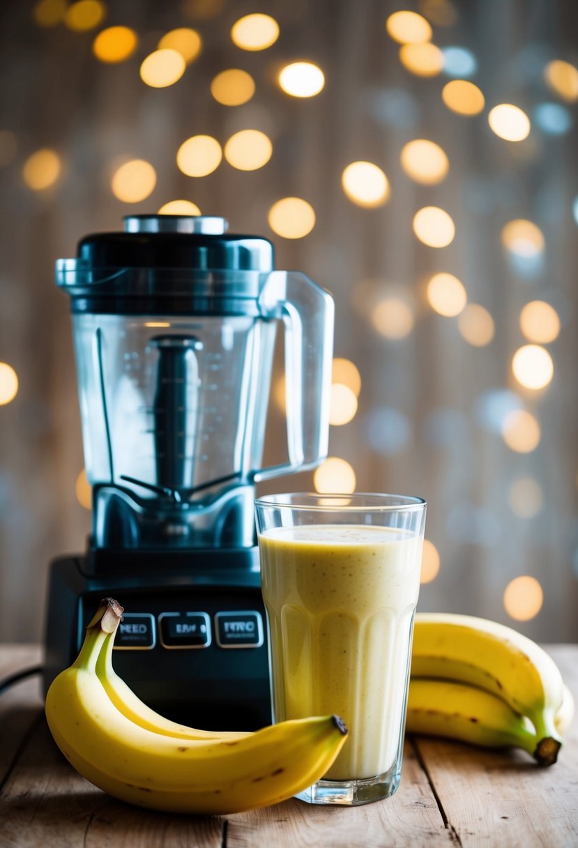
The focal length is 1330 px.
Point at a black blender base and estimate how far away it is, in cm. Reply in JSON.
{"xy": [173, 639], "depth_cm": 88.2}
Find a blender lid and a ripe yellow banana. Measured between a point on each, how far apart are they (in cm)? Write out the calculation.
Blender lid: pixel (166, 267), depth ≈ 93.1 cm
Ripe yellow banana: pixel (180, 758), depth ≈ 76.7 cm
Offset across the image ≈ 30.3 cm
Depth offset = 93.1 - 76.7 = 16.4 cm
Straight-line distance = sqrt(offset across the image^2 + depth offset^2) = sqrt(30.3^2 + 16.4^2) = 34.5 cm
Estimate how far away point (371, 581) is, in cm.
80.5
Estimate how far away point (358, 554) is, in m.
0.80
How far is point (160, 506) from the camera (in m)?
0.97
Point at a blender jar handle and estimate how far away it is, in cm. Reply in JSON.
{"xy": [302, 365], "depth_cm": 95.9}
